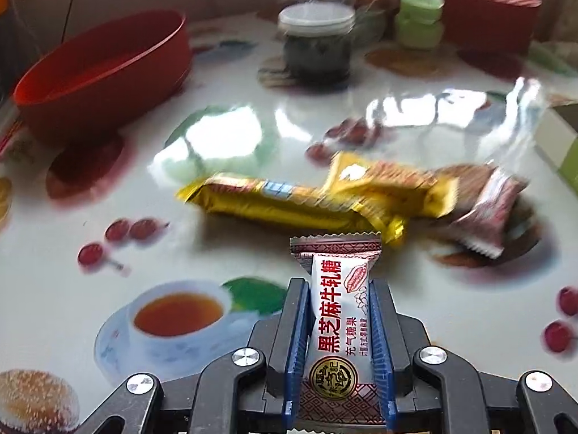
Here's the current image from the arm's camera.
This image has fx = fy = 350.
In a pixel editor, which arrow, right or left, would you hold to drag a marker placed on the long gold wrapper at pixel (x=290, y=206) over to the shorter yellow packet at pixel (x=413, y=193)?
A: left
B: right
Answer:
B
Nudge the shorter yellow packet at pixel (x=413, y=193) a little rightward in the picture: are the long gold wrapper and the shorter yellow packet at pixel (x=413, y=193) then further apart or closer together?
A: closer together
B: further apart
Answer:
B
